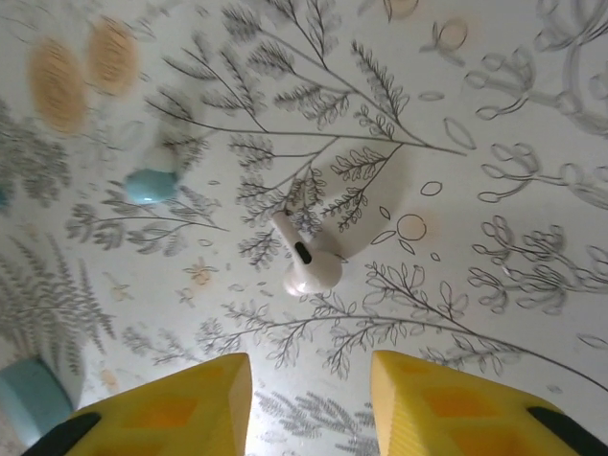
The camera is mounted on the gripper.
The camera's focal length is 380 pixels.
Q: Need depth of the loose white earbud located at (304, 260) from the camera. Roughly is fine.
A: 0.13 metres.
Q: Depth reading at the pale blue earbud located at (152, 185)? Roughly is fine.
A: 0.15 metres.
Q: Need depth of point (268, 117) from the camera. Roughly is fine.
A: 0.13 metres.
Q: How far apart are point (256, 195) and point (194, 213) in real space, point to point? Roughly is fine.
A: 0.03 metres.
